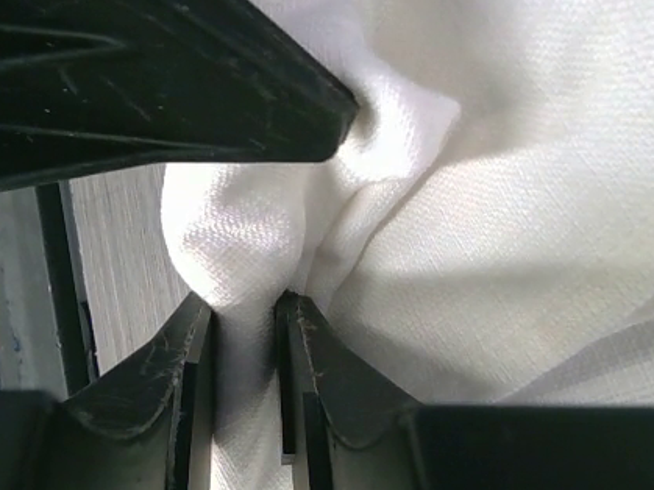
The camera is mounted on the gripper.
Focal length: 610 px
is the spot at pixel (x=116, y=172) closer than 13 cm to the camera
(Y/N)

N

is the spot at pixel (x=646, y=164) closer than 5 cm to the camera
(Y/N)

N

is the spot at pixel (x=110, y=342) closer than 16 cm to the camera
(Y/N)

N

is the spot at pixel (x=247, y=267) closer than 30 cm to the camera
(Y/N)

Y

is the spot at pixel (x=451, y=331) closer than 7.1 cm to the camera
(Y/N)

N

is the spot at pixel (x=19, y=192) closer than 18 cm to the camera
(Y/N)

N

